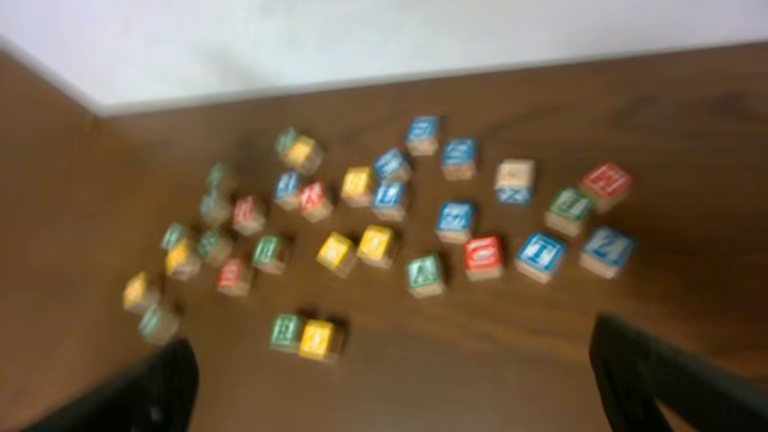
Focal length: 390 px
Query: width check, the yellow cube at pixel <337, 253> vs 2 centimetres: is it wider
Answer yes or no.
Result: Yes
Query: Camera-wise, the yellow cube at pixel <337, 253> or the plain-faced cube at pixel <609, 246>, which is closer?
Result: The plain-faced cube
